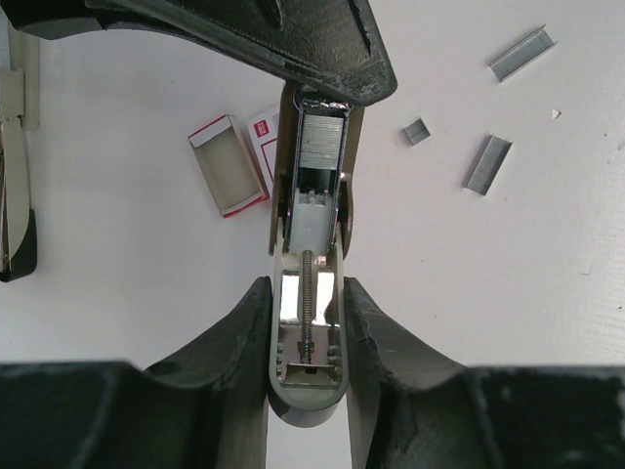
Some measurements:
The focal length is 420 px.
Between the surface at (x=212, y=136) and the surface at (x=527, y=200), which is nearer the lens? Answer in JSON. -> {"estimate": "surface at (x=527, y=200)"}
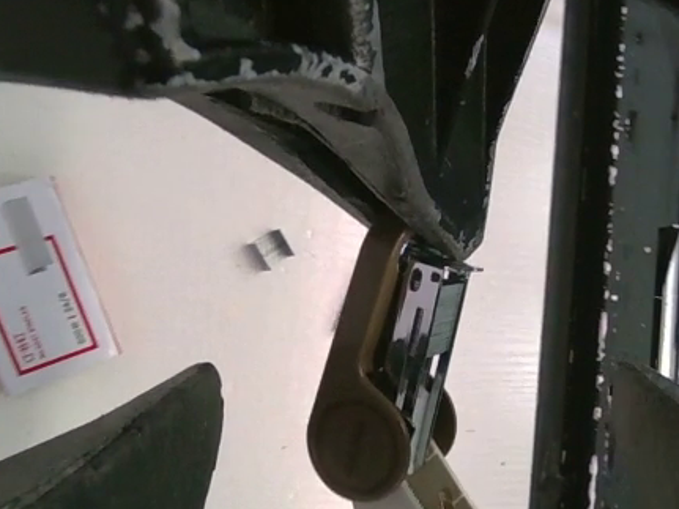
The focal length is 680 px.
Between the surface at (x=8, y=338) and the surface at (x=481, y=107), which is nearer the lens? Answer in JSON. -> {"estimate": "surface at (x=481, y=107)"}
